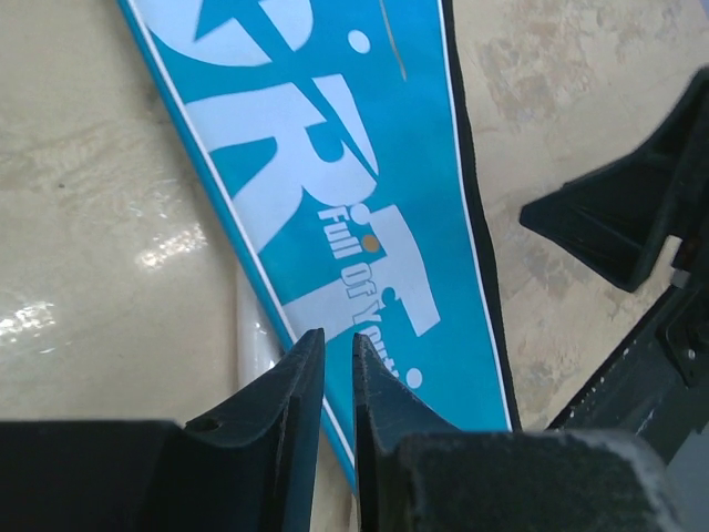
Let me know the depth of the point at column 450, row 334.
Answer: The depth is 28.4 cm.
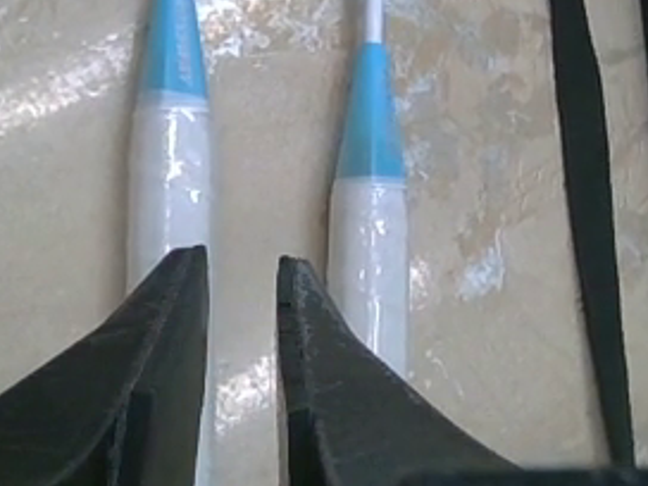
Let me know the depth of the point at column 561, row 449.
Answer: The depth is 34.7 cm.
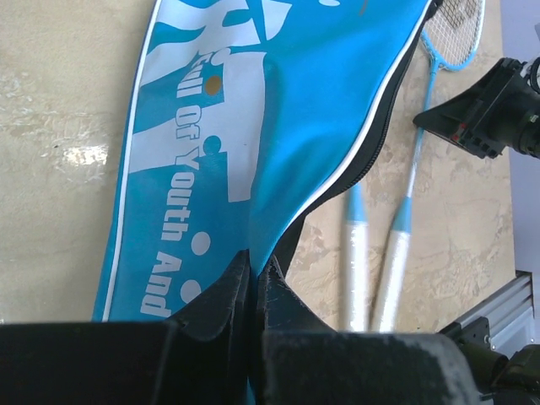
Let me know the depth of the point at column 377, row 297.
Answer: The depth is 42.1 cm.
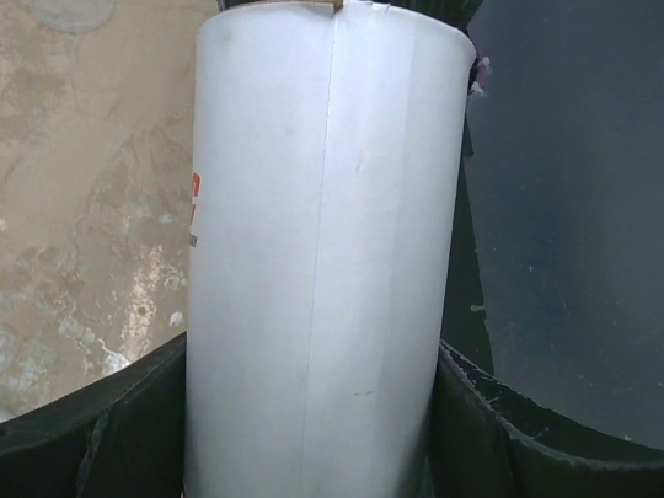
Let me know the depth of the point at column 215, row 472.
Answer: The depth is 9.7 cm.
